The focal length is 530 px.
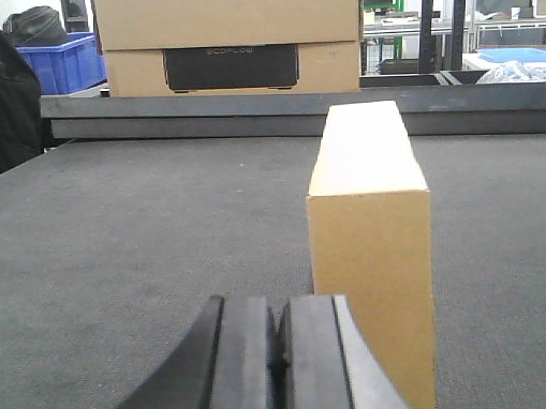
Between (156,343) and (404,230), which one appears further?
(156,343)

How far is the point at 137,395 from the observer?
84 millimetres

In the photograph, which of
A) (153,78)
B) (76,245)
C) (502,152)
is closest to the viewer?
(76,245)

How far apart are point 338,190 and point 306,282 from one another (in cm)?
25.7

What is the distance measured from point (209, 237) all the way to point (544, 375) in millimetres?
337

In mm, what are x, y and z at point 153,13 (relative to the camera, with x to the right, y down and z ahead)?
(-211, -341, 923)

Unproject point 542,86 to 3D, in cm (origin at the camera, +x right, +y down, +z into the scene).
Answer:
(43.9, -19.4, 86.2)

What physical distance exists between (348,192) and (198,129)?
30.98 inches

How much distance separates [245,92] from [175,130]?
149 mm

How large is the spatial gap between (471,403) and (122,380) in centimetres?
22.2

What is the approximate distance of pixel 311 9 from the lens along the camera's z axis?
894mm

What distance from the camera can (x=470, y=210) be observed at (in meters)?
0.598

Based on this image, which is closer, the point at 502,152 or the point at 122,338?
the point at 122,338

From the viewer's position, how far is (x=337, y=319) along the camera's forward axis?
0.331 feet

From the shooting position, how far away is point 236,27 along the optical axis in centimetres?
91.9

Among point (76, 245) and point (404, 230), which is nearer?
point (404, 230)

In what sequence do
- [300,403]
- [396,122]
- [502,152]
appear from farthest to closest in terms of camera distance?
[502,152]
[396,122]
[300,403]

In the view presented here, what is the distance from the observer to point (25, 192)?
765 millimetres

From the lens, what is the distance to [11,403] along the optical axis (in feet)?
1.145

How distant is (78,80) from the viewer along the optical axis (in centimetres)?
173.6

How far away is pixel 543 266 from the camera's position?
1.550 ft

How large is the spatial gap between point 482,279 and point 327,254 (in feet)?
0.924

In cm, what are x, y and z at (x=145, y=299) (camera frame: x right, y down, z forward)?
(-11.0, 8.1, 45.7)
